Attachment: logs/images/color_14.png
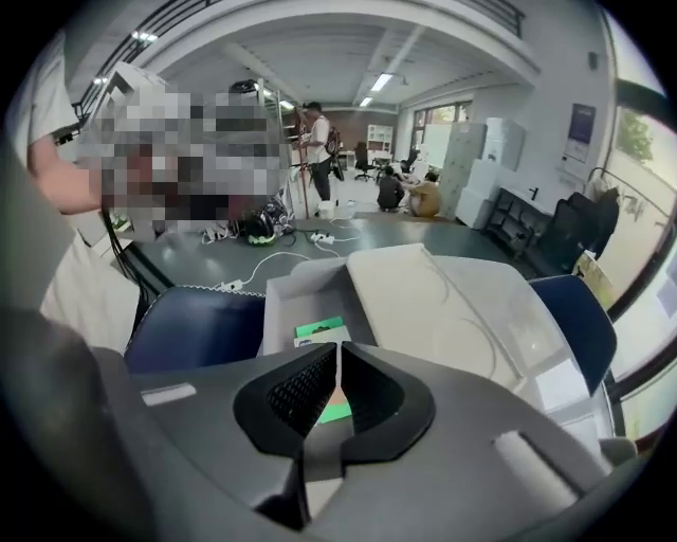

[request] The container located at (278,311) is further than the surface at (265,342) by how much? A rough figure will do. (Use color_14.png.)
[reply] Around 9 centimeters
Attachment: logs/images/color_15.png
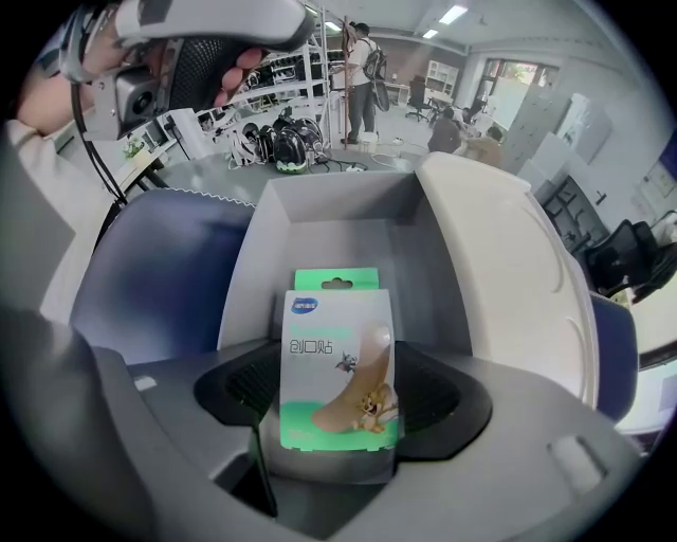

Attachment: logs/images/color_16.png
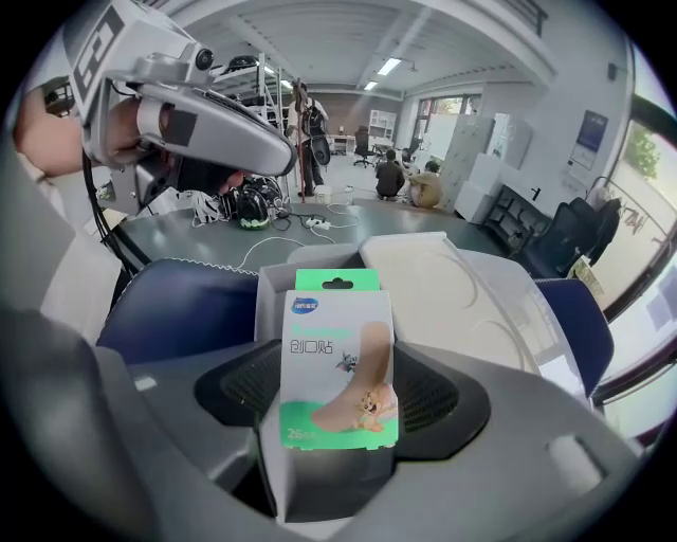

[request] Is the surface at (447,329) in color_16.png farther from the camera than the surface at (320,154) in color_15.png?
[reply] No
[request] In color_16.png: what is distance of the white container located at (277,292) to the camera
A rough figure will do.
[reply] Around 21 centimeters
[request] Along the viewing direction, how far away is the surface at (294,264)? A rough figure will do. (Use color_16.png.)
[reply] Around 18 centimeters
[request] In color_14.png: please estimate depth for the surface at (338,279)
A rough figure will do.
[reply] Around 26 centimeters
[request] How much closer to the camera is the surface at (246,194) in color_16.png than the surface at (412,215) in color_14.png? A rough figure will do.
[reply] 116 centimeters
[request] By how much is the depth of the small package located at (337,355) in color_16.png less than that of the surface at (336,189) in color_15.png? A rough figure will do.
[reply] 5 centimeters
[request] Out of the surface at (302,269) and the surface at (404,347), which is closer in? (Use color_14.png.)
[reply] The surface at (404,347)
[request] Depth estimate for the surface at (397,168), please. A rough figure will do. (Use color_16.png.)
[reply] Around 234 centimeters
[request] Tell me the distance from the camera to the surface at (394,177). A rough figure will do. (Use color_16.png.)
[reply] Around 240 centimeters
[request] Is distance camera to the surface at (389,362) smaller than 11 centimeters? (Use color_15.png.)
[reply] Yes
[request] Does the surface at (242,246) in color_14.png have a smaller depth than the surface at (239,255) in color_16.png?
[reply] No
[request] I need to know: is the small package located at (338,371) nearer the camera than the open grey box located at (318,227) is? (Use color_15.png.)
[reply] Yes
